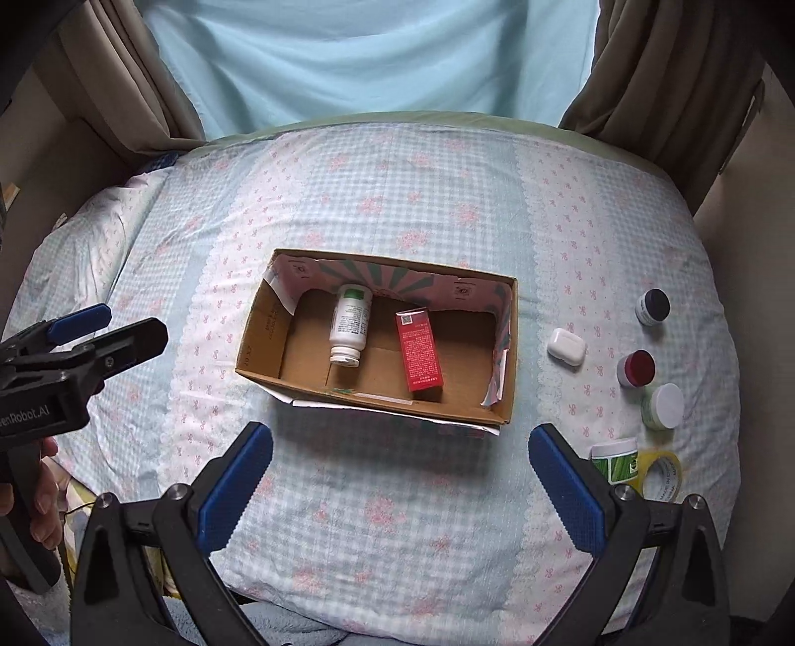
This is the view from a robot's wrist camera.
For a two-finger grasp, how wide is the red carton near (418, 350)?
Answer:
4.1 centimetres
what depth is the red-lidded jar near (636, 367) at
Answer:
32.8 centimetres
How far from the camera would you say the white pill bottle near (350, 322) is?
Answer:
38.7 centimetres
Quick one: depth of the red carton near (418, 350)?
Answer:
36.8 centimetres
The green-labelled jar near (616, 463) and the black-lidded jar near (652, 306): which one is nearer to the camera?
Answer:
the green-labelled jar
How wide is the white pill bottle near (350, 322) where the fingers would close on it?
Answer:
4.7 centimetres
